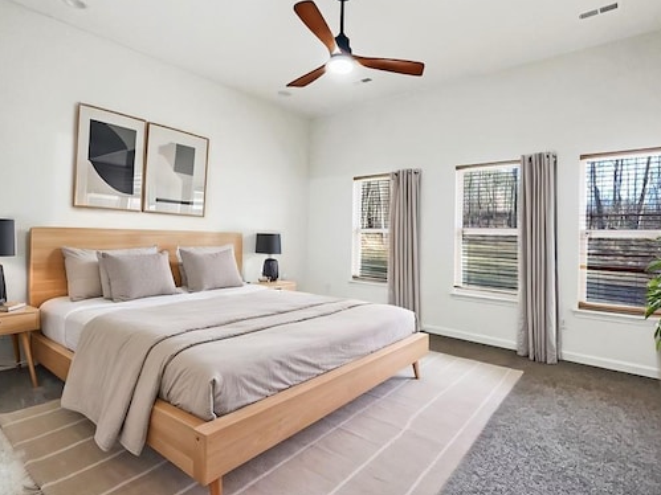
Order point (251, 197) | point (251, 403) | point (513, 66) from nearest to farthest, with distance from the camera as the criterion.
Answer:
point (251, 403)
point (513, 66)
point (251, 197)

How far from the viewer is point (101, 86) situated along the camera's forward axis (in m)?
3.76

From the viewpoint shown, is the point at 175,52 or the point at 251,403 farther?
the point at 175,52

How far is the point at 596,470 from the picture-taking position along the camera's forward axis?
2000mm

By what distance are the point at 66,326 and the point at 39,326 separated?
0.43m

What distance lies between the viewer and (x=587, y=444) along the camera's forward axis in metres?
2.25

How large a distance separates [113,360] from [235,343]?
75 centimetres

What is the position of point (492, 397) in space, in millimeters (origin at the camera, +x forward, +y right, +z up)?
(2891, 1240, -1139)

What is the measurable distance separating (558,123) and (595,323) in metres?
2.00

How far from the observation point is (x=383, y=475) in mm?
1996

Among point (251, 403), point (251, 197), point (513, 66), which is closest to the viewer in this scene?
point (251, 403)

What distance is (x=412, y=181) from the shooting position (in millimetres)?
4692

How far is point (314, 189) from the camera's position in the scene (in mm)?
5936

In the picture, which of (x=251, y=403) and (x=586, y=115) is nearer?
(x=251, y=403)

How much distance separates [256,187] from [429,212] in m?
2.36

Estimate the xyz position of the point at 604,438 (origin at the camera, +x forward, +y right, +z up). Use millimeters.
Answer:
(2297, 1687, -1168)

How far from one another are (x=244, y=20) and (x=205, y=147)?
1.72m

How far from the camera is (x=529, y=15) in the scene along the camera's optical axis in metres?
2.96

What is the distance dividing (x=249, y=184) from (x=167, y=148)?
1180mm

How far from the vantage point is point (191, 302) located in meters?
3.21

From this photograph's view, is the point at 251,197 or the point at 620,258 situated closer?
the point at 620,258

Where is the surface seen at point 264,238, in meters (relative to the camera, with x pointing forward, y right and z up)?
(4.99, -0.85, 0.13)

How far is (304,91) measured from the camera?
487 cm
